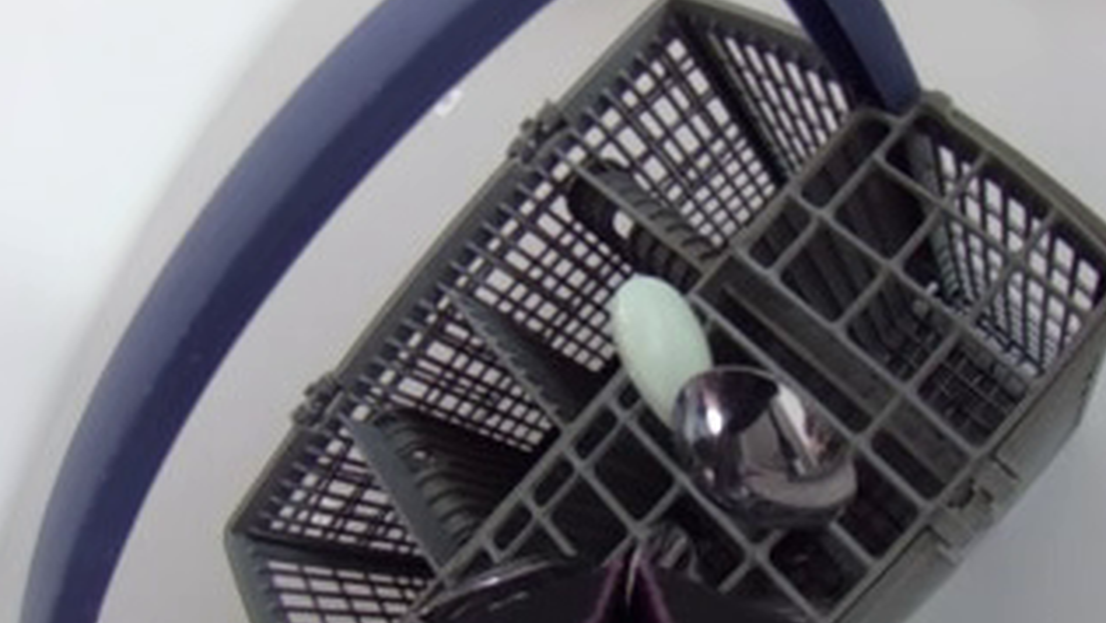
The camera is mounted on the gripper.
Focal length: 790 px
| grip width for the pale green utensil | 1.7 cm |
